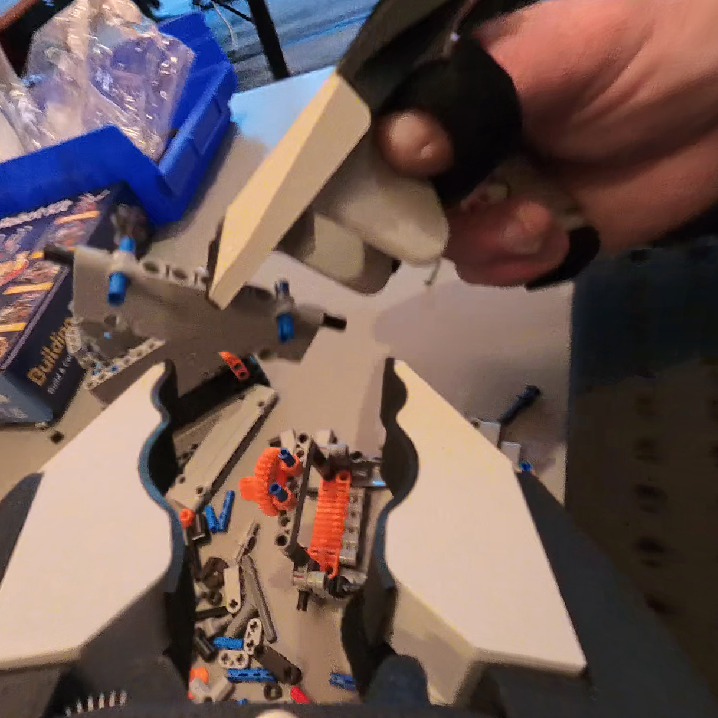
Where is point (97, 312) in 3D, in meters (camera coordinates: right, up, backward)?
(-0.077, 0.013, -0.130)

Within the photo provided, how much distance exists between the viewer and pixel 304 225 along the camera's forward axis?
170 mm

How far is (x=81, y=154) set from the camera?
0.411m

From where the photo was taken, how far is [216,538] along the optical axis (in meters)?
0.244

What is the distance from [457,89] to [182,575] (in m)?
0.139

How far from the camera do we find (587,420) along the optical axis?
0.227m

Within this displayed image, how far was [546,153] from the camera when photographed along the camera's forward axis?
0.620 ft

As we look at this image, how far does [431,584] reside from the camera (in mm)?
69

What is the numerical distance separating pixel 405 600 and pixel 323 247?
132 mm

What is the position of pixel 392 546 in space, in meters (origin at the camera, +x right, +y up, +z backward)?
(0.005, -0.030, -0.075)

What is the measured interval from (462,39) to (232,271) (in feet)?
0.281

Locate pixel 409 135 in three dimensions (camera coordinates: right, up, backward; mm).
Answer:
(12, 61, -144)

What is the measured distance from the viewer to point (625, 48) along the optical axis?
16.1cm

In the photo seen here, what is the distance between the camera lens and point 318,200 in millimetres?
139

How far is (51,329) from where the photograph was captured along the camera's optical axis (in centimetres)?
33.3
